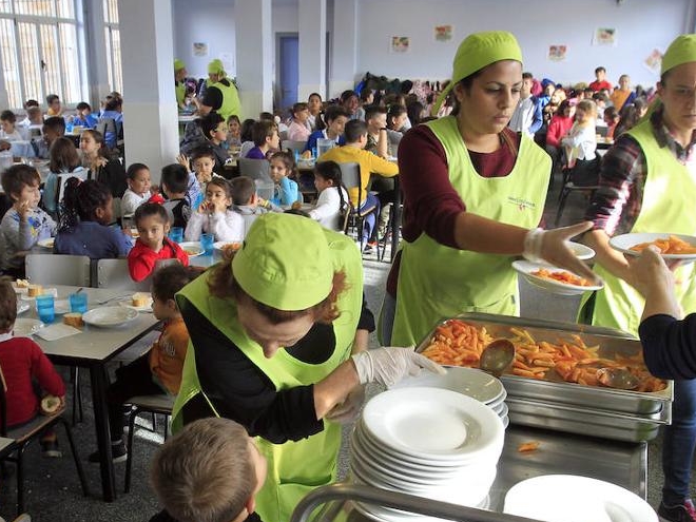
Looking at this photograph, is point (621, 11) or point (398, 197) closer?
point (398, 197)

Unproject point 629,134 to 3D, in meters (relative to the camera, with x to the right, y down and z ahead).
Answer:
(0.85, -0.38, 2.31)

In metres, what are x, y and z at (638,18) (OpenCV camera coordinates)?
(6.38, -5.30, 16.94)

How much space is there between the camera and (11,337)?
2797 millimetres

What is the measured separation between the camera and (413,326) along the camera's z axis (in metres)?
2.29

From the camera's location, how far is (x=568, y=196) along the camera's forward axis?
10.7 metres

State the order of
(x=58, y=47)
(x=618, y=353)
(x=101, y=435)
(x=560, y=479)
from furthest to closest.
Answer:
(x=58, y=47) → (x=101, y=435) → (x=618, y=353) → (x=560, y=479)

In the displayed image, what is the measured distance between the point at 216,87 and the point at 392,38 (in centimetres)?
957

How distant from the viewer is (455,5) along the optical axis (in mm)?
17523

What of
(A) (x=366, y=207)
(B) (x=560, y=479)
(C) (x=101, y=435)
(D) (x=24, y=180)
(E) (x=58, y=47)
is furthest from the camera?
(E) (x=58, y=47)

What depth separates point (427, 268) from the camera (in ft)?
7.19

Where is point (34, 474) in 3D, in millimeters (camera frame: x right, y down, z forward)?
(-1441, 977, 3206)

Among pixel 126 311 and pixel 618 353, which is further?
pixel 126 311

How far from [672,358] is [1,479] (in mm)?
3004

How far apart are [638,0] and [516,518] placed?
18034mm

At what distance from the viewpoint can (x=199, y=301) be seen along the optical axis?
1.44 metres

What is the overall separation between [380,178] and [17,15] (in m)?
10.2

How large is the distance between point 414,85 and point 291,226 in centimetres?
1476

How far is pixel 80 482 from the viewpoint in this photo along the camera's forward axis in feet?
10.2

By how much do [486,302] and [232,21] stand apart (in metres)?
18.7

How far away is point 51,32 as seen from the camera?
49.6 ft

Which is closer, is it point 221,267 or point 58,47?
point 221,267

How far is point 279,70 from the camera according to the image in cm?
1988
